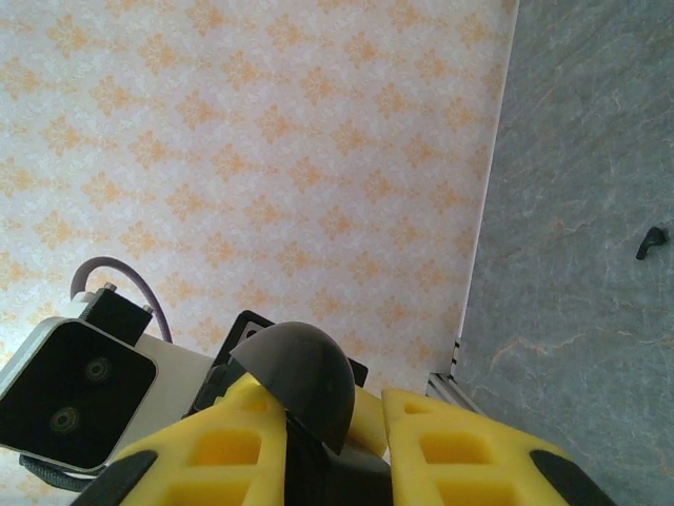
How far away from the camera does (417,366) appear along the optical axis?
76.4 centimetres

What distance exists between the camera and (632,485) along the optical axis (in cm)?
35.1

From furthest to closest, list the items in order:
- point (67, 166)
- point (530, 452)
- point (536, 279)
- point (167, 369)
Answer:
point (67, 166), point (536, 279), point (167, 369), point (530, 452)

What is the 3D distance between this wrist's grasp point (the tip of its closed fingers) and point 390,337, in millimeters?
671

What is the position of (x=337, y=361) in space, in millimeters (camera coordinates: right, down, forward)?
(-1, 23, 84)

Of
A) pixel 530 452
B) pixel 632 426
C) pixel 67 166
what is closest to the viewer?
pixel 530 452

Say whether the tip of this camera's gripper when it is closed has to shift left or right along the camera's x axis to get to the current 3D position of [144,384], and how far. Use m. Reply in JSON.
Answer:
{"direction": "left", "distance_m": 0.076}

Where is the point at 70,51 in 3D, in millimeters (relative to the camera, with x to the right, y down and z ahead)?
(-399, -292, 600)

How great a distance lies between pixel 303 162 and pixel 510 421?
482 mm

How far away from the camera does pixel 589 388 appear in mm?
406

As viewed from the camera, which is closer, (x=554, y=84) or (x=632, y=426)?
(x=632, y=426)

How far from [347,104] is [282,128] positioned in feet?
0.37

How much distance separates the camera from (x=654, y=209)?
14.16 inches

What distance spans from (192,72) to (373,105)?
29.1cm

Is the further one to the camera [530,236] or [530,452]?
[530,236]

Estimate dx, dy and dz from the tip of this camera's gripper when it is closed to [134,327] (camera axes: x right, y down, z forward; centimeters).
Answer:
(-8.5, -0.4, 7.3)

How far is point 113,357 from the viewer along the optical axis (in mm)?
149

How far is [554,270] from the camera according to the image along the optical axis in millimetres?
474

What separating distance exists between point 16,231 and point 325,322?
1.650 ft

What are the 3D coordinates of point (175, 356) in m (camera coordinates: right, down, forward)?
(-0.074, 0.047, 0.182)

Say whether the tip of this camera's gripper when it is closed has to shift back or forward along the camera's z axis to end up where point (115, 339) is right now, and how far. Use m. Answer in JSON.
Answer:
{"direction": "forward", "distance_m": 0.056}

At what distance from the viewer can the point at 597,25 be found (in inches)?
17.81

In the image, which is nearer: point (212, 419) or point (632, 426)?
point (212, 419)

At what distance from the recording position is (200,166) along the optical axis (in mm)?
651

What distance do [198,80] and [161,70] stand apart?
2.18 inches

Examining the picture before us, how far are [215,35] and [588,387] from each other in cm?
68.0

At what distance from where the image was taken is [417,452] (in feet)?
0.21
